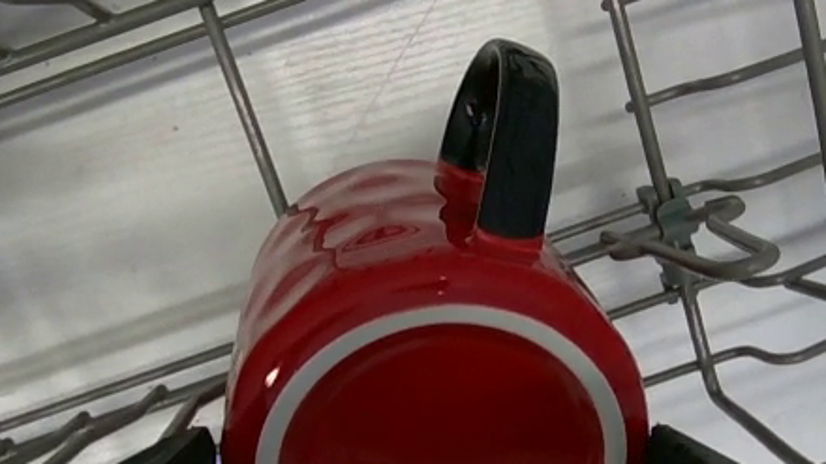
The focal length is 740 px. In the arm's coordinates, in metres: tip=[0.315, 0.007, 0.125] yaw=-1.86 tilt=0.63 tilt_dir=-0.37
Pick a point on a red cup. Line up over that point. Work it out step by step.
Red cup: at (436, 421)
Spot straight below the gripper: (424, 426)
Offset right in the picture ≈ 0.001 m
Offset up in the picture ≈ 0.007 m
Picture right, in the arm's axes = (cos(yaw), sin(yaw)) = (cos(-1.86), sin(-1.86)) = (-0.285, -0.958)
Picture up, in the arm's axes = (-sin(yaw), cos(yaw)) = (0.958, -0.285)
Move = offset right · picture right + offset up · picture up = 0.001 · (-0.285, -0.958) + 0.007 · (0.958, -0.285) = (0.006, -0.003) m
Goal = tip + move = (0.315, 0.007) + (0.006, -0.003) = (0.321, 0.004) m
Length of the move = √(0.006² + (-0.003)²) = 0.007 m
Lined up before the move (within 0.02 m)? 0.007 < 0.02, so yes
